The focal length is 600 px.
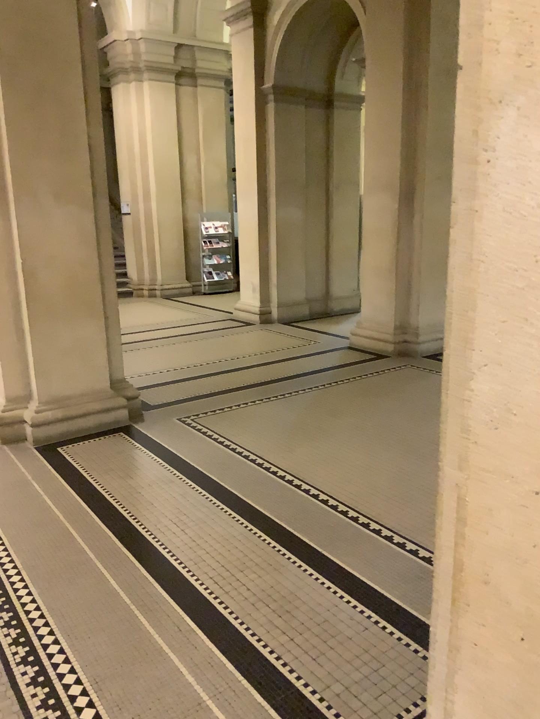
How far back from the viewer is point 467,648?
3.75 ft

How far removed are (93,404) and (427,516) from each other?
2.61 m

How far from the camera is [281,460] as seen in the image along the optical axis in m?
3.89

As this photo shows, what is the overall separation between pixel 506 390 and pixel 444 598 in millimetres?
470

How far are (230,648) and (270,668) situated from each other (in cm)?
18

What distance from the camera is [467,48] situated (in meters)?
1.05

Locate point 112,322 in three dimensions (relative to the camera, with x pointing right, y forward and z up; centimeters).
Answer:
(-123, 471, 23)

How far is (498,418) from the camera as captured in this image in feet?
3.29

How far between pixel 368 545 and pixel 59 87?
3.50 meters

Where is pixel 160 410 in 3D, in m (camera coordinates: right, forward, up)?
(-0.88, 4.86, -0.48)

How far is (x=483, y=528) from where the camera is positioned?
41.8 inches

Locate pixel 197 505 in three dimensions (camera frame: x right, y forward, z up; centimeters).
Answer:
(-40, 332, -86)

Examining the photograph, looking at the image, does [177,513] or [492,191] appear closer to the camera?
[492,191]

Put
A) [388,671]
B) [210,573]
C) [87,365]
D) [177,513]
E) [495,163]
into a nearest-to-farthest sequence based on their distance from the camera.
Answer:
[495,163] → [388,671] → [210,573] → [177,513] → [87,365]

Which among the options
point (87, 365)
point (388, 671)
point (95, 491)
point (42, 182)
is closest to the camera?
point (388, 671)

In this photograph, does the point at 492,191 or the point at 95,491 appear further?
the point at 95,491

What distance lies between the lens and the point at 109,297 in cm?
464

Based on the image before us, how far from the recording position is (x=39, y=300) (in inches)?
166

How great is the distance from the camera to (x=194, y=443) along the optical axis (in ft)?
13.8

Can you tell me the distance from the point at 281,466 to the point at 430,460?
965 mm

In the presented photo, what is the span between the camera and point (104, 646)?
7.36ft

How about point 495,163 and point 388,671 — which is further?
point 388,671

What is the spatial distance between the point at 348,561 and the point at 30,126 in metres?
3.35
